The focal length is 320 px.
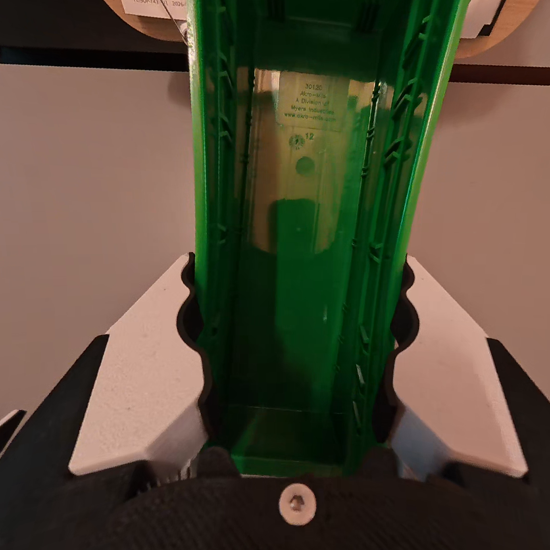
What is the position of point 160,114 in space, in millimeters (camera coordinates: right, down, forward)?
(-128, -181, 378)

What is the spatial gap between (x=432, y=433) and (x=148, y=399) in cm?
6.0

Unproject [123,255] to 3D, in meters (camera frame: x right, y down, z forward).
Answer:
(-0.168, -0.020, 0.374)

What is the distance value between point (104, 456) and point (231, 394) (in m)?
0.17

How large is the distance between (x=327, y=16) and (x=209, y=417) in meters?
0.22

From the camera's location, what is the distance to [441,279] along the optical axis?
1.131ft

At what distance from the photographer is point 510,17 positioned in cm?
24.1

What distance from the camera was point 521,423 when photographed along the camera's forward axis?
2.41 inches

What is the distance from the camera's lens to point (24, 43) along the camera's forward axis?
0.39 m

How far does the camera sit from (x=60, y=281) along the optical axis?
1.242 ft

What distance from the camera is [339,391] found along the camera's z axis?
208 mm

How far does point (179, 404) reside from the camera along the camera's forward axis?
0.229 feet

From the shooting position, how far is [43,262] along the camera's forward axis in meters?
0.38

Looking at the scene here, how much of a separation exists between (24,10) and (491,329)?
0.64m

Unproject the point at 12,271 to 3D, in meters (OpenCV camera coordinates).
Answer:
(-0.292, -0.003, 0.383)

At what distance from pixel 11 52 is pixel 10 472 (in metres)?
0.53

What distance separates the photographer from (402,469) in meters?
0.07
